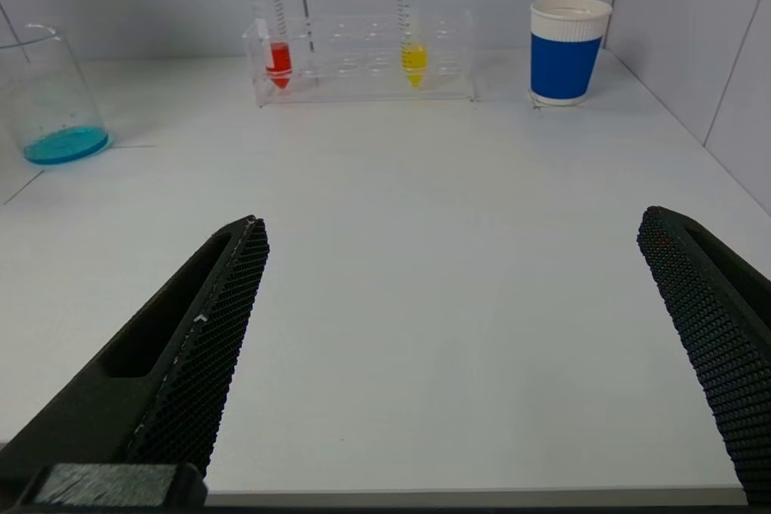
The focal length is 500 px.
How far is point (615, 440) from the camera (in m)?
0.22
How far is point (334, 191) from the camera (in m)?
0.39
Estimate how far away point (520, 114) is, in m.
0.49
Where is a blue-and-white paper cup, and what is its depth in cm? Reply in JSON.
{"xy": [571, 18], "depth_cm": 44.3}
